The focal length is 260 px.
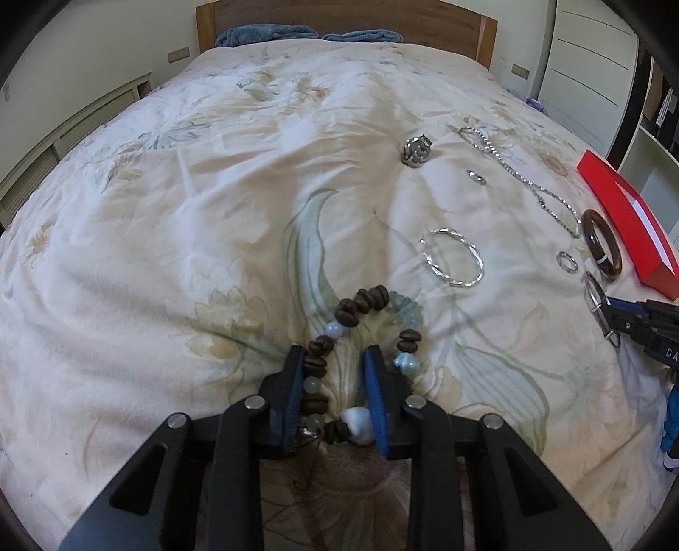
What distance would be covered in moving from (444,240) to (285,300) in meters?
0.096

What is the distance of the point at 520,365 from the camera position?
0.093m

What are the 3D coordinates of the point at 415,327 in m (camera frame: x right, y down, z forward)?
(0.034, 0.018, 0.108)

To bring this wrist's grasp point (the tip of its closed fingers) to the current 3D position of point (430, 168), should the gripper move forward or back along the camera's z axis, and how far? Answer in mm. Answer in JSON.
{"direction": "forward", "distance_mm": 53}

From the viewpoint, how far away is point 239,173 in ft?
0.432

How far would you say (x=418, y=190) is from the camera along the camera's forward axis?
16.6 cm

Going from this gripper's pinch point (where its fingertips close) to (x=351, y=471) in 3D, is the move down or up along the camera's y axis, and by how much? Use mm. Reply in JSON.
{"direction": "down", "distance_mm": 29}

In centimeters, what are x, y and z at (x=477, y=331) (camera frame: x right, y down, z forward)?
(6.4, 2.1, 10.5)

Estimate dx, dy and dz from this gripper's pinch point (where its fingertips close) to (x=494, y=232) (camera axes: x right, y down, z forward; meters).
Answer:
(0.102, -0.069, 0.013)

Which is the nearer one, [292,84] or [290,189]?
[290,189]

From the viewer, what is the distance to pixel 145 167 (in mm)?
150

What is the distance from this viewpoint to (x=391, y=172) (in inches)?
6.92

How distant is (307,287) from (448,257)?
0.259 feet

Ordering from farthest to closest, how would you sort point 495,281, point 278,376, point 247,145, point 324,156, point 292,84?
point 292,84, point 247,145, point 324,156, point 495,281, point 278,376

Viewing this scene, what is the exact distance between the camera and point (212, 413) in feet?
0.222

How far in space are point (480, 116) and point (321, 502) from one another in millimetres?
469

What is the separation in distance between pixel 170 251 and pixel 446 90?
0.564 meters

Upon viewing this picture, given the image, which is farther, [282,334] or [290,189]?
[290,189]

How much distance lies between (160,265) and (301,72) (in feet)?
1.922

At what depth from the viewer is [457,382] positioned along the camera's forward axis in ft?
0.301

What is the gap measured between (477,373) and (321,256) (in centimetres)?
8.5

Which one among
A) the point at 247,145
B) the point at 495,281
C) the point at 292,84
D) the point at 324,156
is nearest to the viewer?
the point at 495,281

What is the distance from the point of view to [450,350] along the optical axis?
10.0 cm

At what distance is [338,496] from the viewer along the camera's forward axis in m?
0.067

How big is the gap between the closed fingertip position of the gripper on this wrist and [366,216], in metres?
0.073

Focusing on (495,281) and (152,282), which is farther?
(495,281)

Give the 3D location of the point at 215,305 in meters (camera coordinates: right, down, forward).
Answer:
(-0.042, 0.007, 0.084)
